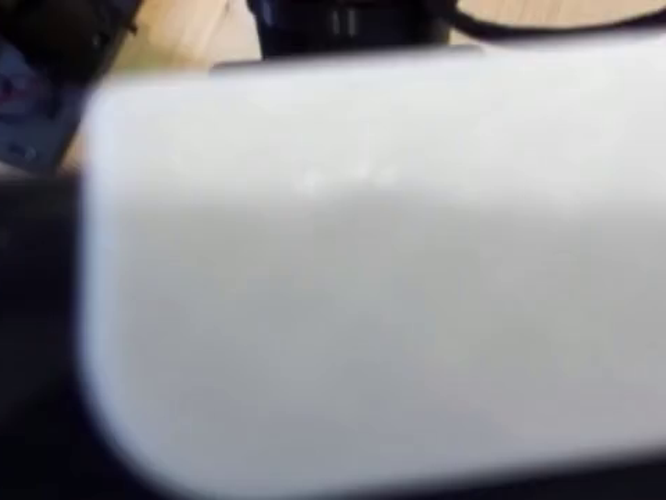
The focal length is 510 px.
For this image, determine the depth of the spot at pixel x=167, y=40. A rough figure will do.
I'd estimate 36cm.

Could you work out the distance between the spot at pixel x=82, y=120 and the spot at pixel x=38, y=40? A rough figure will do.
approx 6cm

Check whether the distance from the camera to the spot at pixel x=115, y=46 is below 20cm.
no

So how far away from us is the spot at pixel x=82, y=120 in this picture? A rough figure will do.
The depth is 35cm.

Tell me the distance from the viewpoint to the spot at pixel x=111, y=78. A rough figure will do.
I'd estimate 36cm.

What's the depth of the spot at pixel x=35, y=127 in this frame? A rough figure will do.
It's roughly 35cm from the lens.

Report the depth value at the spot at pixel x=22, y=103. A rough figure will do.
Roughly 35cm from the viewpoint.

